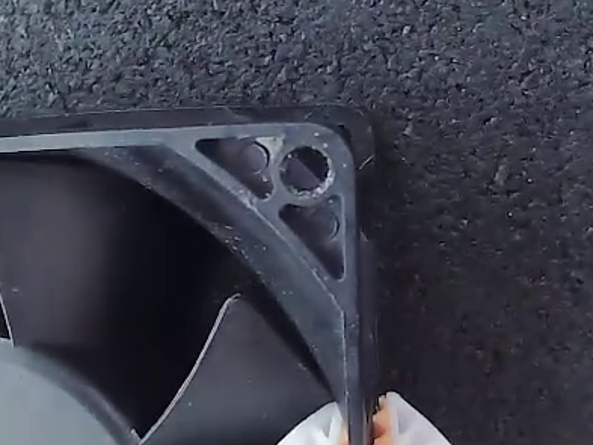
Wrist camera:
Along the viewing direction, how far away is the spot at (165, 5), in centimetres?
11.0 cm.
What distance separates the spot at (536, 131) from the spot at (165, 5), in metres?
0.053 m.
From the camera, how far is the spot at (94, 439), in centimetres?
8.9 cm.
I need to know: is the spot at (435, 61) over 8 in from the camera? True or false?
False.
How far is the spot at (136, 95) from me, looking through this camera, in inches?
4.5 in.
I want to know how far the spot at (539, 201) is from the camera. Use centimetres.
10.5 cm.
